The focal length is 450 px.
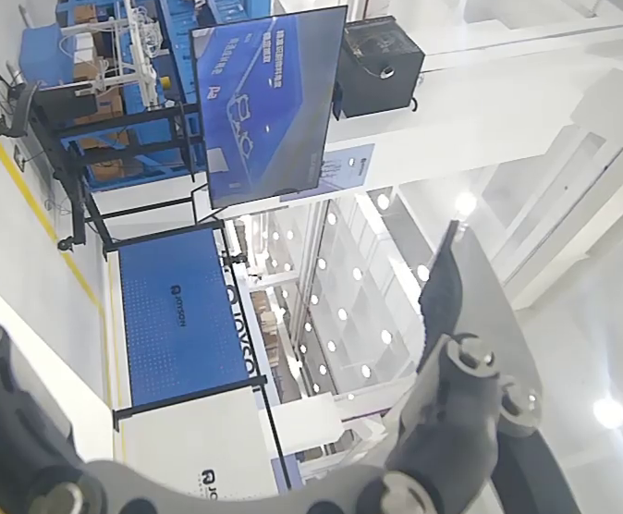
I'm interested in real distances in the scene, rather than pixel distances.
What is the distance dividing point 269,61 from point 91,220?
188.4 cm

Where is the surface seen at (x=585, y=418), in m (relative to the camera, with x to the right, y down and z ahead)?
(2.963, 1.741, 5.401)

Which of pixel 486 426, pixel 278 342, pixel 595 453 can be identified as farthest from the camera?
pixel 278 342

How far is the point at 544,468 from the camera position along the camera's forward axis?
8.7cm

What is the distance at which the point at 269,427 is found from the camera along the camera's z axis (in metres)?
3.194

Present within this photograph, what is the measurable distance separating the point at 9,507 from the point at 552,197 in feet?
17.794

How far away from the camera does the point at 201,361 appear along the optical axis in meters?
3.399

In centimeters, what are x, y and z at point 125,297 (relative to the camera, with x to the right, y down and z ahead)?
(-156.8, 35.3, 361.1)

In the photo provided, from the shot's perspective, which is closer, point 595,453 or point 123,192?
point 123,192

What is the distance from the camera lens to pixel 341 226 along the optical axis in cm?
654.5

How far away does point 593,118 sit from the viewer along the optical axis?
4464mm

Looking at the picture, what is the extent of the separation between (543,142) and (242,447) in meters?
3.920

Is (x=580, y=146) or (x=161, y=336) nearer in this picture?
(x=161, y=336)

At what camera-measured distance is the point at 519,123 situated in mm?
4206

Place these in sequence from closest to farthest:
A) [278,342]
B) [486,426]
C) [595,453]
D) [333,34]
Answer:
[486,426] < [333,34] < [595,453] < [278,342]

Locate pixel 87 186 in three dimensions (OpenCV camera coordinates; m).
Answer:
(-1.585, -0.492, 2.917)

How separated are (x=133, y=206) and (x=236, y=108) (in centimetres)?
142.2

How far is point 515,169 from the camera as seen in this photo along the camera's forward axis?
5014 millimetres

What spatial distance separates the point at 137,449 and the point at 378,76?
3.295 m

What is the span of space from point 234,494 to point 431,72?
3.596 metres

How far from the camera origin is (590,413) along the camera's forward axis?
5346 millimetres

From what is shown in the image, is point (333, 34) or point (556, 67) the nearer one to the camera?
point (333, 34)

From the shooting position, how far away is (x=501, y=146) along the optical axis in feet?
14.352
